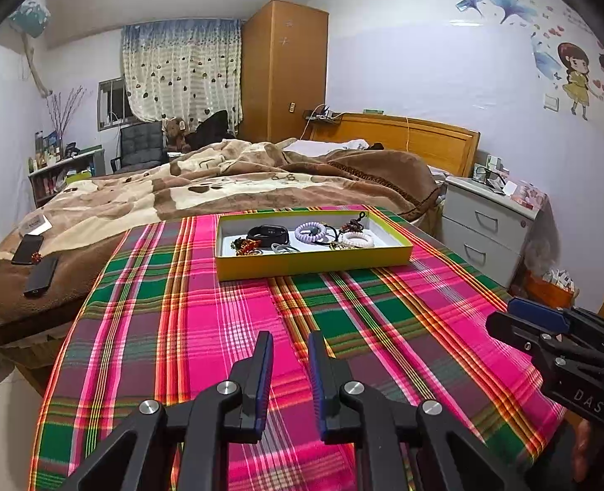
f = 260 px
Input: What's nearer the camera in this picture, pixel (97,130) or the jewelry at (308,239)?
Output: The jewelry at (308,239)
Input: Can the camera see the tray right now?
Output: Yes
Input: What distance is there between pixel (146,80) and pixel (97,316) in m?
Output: ~2.71 m
